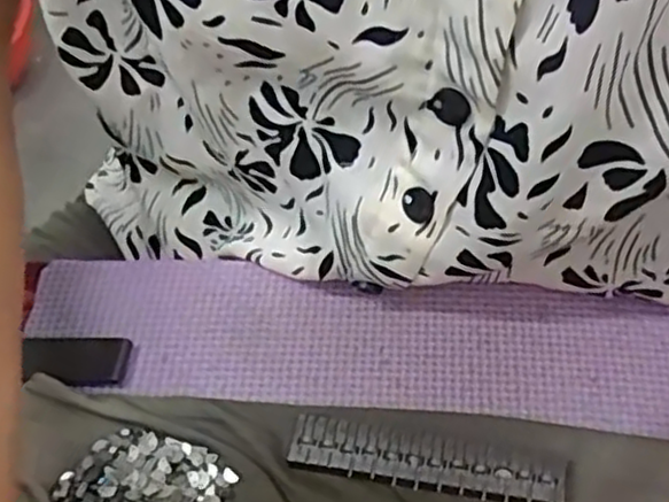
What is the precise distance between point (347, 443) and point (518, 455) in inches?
2.43

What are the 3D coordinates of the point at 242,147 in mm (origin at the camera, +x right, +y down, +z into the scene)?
(-35, -39, 298)

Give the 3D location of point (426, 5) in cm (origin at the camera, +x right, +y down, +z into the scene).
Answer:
(2.5, -6.6, 20.9)

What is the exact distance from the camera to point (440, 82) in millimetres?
226

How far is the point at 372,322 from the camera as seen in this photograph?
0.31 m

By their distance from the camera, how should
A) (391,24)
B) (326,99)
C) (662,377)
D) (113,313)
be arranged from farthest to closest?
(113,313)
(662,377)
(326,99)
(391,24)

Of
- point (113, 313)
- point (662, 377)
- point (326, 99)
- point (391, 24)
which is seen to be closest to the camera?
point (391, 24)

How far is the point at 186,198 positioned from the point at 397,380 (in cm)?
14.1

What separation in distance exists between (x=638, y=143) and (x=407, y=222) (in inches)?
3.26

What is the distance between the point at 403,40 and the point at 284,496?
15.9 centimetres

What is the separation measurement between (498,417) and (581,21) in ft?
0.51

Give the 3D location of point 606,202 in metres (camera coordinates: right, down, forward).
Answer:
(0.081, -0.014, 0.224)

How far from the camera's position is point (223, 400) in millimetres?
292

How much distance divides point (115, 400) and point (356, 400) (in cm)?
9.1

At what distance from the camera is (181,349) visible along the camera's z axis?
31.2 cm

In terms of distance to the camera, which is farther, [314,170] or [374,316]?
[374,316]

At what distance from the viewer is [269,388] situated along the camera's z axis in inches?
11.78

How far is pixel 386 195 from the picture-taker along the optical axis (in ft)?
0.87

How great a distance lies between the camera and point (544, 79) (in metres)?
0.20

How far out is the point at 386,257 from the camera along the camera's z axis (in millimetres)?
275

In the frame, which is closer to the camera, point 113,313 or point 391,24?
point 391,24

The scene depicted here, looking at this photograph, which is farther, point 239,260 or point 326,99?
point 239,260

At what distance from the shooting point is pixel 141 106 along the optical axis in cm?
31.3
